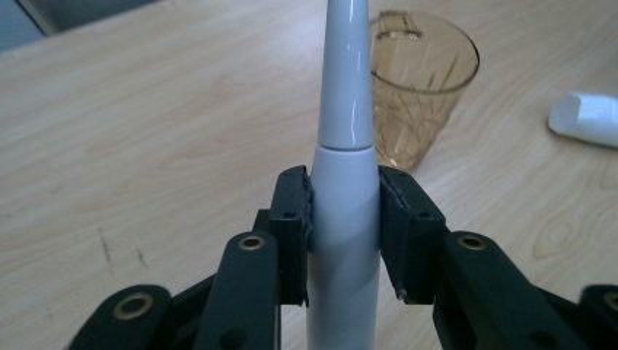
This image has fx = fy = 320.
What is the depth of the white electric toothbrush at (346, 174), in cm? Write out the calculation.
Real size ≈ 2.0 cm
Endpoints: (311, 174), (376, 174)
Size in pixels = 376 − 311 = 65 px
Distance from the camera = focal length × real size / size in pixels = 320 × 2.0 / 65 = 9.8 cm
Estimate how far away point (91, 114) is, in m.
0.30
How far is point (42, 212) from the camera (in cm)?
24.7
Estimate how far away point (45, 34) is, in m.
1.09
